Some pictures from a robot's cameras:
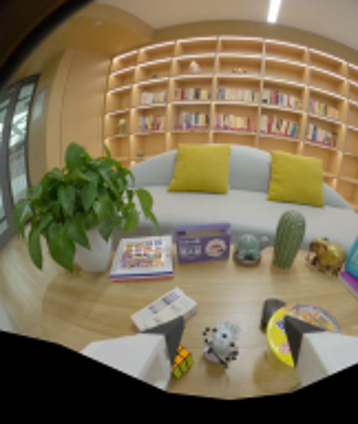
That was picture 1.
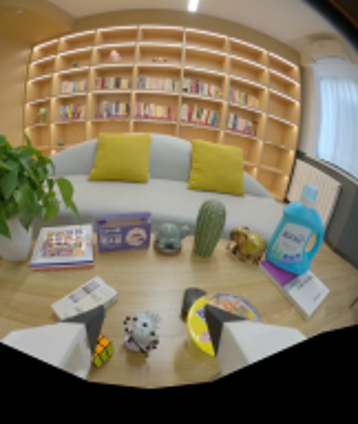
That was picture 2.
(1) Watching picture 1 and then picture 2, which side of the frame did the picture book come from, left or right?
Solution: right
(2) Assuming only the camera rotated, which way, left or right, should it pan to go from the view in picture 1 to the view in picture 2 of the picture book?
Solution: right
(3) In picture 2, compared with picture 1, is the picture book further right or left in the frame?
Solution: left
